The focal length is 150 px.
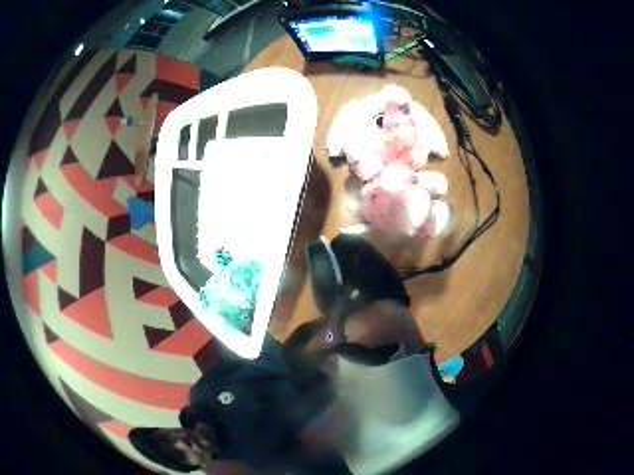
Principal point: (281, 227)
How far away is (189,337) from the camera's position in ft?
3.075

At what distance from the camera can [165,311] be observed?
102.2 cm

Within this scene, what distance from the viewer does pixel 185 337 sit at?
921mm

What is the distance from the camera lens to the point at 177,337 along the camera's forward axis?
34.80 inches

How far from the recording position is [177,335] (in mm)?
899
